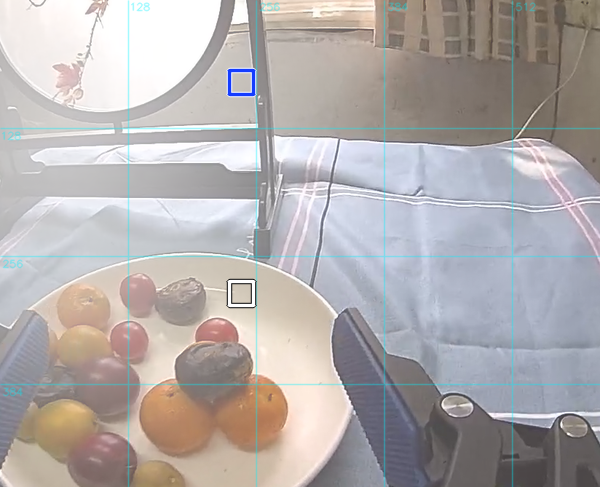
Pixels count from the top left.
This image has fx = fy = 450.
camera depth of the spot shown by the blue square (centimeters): 112
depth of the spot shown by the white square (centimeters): 36
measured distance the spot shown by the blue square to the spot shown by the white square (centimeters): 89
